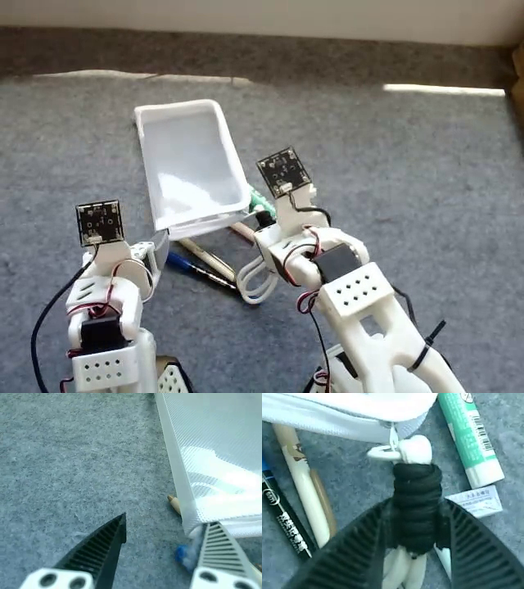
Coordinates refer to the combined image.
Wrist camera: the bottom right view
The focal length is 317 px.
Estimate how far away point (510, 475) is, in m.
0.194
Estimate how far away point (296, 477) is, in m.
0.184
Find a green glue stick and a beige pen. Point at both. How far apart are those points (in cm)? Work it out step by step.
Green glue stick: at (469, 422), depth ≈ 18.1 cm
Beige pen: at (304, 482), depth ≈ 18.4 cm
Gap across the image ≈ 10.1 cm
Depth gap = 18.4 - 18.1 = 0.3 cm
Distance = √(gap across the image² + depth gap²) = √(10.1² + 0.3²) = 10.1 cm
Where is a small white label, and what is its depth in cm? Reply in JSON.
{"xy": [477, 499], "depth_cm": 17.4}
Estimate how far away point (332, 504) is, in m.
0.189
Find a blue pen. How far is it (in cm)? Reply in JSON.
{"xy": [262, 482], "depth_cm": 18.2}
